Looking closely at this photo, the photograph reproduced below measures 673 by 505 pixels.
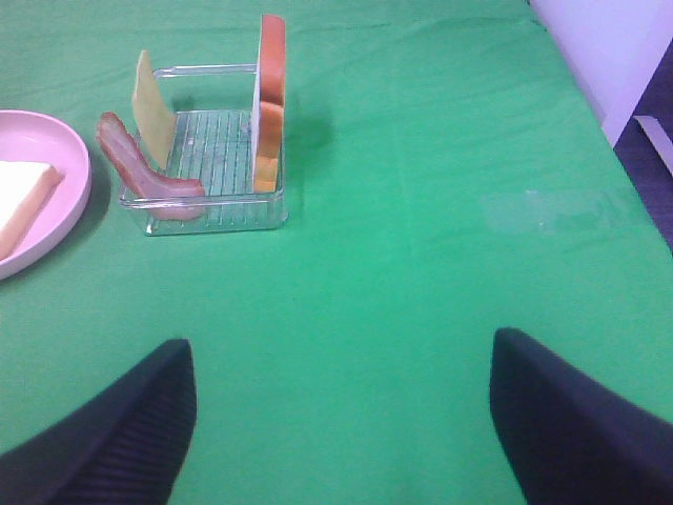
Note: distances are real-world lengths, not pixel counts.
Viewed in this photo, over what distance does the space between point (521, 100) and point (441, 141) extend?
0.391 feet

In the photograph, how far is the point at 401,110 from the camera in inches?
22.62

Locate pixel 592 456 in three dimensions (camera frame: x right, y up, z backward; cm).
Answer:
(3.8, -3.3, -7.9)

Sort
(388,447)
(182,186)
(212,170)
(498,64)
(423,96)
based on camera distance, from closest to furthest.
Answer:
(388,447)
(182,186)
(212,170)
(423,96)
(498,64)

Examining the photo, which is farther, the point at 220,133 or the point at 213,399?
the point at 220,133

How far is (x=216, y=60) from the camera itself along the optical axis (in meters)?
0.633

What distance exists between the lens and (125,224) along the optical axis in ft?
1.536

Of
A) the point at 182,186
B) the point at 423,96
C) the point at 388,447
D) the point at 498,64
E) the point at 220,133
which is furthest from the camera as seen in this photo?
the point at 498,64

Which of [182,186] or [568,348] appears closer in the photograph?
[568,348]

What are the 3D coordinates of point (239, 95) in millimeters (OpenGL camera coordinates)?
(-109, 155, -590)

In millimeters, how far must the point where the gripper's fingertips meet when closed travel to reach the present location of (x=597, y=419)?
56

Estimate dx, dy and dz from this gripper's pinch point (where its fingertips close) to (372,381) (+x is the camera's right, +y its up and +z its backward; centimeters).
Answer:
(2.6, -7.3, -25.5)

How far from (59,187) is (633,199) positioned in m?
0.532

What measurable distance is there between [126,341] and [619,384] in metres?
0.358

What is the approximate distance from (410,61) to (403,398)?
0.421 meters

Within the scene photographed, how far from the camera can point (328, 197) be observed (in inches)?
19.36

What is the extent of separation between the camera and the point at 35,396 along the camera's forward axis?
0.368 metres

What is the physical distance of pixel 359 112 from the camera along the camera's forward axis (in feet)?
1.880

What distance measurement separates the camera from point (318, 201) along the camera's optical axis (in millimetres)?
488

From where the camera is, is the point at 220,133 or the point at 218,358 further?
the point at 220,133

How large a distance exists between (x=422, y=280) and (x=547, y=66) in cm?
35.7

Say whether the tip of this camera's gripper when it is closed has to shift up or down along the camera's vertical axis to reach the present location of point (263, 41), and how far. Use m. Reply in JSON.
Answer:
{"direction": "up", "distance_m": 0.185}

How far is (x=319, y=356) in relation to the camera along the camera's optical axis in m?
0.387

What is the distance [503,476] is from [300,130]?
1.208ft

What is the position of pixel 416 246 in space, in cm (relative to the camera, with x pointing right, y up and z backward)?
(6.9, -1.1, -45.4)

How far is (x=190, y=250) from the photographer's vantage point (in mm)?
450

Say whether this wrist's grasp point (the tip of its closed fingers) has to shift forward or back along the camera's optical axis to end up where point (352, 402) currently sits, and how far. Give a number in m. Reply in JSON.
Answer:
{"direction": "forward", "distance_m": 0.245}
